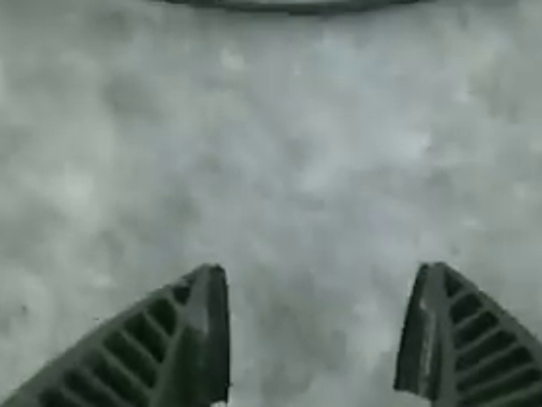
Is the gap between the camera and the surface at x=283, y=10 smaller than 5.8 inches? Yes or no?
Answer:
no
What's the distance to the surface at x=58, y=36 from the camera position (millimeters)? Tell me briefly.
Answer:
The distance from the camera to the surface at x=58, y=36 is 239 millimeters.
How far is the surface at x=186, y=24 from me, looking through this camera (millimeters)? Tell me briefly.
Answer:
The depth of the surface at x=186, y=24 is 241 millimeters.
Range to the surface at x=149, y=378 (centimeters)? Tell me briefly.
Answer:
Looking through the camera, the surface at x=149, y=378 is about 11.2 centimeters away.
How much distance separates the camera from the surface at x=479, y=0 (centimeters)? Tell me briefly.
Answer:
The estimated depth of the surface at x=479, y=0 from the camera is 24.8 centimeters.
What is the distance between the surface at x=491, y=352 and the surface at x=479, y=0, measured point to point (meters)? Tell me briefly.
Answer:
The Euclidean distance from the surface at x=491, y=352 to the surface at x=479, y=0 measures 0.154 meters.
